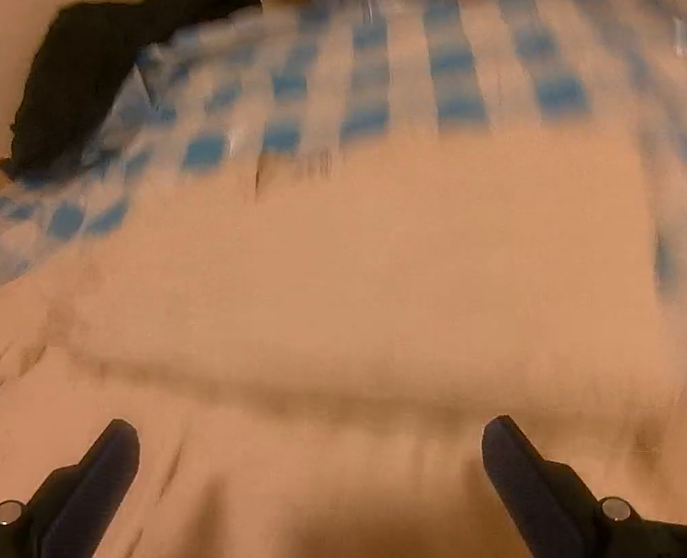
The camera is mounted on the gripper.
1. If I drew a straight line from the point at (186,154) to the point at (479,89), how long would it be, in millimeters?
approximately 385 mm
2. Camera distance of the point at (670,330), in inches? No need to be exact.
approximately 6 in
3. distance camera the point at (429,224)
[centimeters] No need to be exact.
approximately 25 cm
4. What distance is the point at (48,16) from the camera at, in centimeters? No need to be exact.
approximately 66 cm
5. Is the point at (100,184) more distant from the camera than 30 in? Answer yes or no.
no
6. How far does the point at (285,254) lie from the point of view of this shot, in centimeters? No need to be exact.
approximately 28 cm
